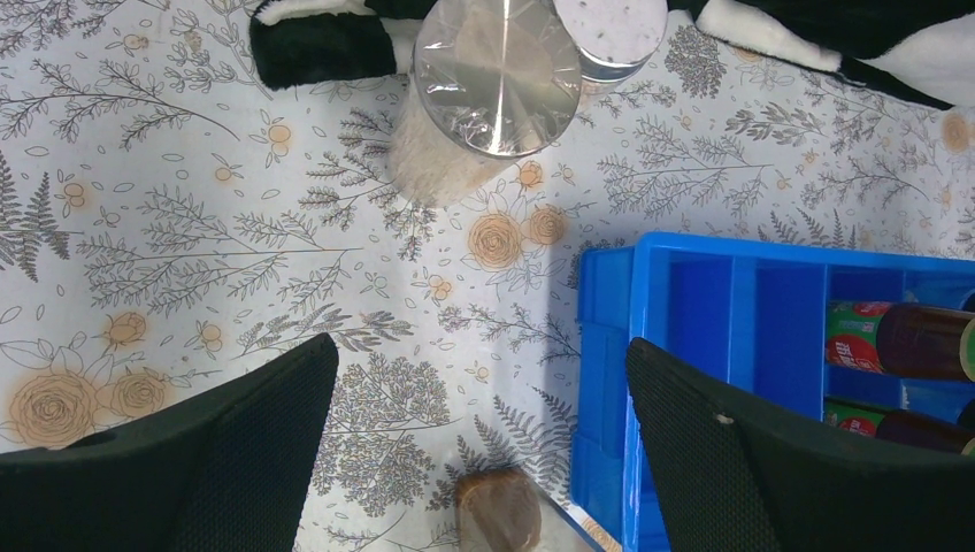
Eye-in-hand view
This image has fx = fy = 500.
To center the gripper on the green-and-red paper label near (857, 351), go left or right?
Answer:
right
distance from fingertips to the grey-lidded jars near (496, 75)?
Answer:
4.2 inches
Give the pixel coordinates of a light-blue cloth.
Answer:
I can't find the light-blue cloth in this picture.
